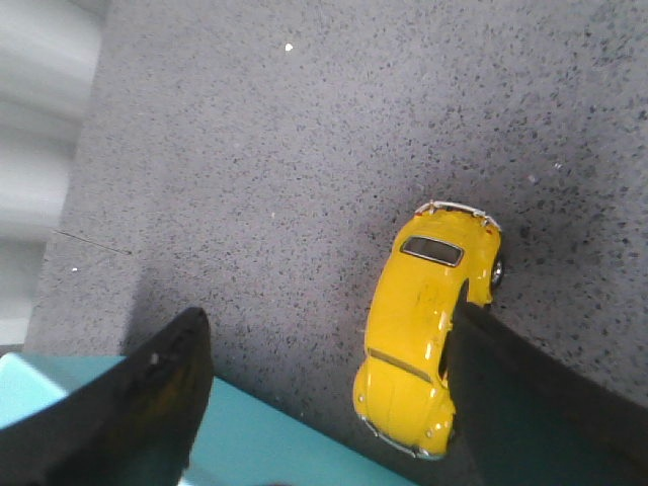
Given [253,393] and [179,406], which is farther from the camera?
[253,393]

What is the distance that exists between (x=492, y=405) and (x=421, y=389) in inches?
4.40

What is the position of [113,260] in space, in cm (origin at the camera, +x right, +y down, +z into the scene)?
(-15.6, 2.8, 37.2)

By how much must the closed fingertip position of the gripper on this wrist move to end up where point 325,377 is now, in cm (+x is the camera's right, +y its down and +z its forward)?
(0.1, 4.7, 14.4)

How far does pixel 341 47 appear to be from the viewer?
291 mm

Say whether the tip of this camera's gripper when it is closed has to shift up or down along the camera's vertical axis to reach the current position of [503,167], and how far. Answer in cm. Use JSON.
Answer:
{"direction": "up", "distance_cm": 5.8}

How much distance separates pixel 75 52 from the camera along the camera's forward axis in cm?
44.9

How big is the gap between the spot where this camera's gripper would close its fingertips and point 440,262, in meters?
0.10

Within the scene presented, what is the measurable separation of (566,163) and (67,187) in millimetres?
382

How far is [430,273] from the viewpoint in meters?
0.20

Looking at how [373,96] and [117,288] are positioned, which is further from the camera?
[117,288]

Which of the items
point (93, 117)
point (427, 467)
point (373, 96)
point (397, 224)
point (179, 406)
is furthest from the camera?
point (93, 117)

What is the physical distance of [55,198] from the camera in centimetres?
45.2

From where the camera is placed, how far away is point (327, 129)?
0.930 ft

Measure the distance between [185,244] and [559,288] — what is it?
0.746 ft

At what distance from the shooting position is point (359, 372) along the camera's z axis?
0.22m

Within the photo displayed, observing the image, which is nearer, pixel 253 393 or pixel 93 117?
pixel 253 393

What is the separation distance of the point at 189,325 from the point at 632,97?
0.20 m

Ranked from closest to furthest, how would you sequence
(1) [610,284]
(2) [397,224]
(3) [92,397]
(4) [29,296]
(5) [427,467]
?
(3) [92,397] < (1) [610,284] < (5) [427,467] < (2) [397,224] < (4) [29,296]

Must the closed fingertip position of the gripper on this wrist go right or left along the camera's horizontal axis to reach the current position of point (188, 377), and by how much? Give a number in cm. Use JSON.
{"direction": "left", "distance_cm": 2.7}

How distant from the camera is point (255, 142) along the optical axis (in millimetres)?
313

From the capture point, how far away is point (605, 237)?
201 mm

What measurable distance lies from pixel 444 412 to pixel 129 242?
0.26 m

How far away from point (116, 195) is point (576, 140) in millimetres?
316

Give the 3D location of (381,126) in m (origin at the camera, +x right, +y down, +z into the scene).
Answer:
(0.030, -0.051, 0.265)

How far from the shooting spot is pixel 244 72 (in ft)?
1.08

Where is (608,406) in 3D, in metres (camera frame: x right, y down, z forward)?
(0.040, 0.026, 0.071)
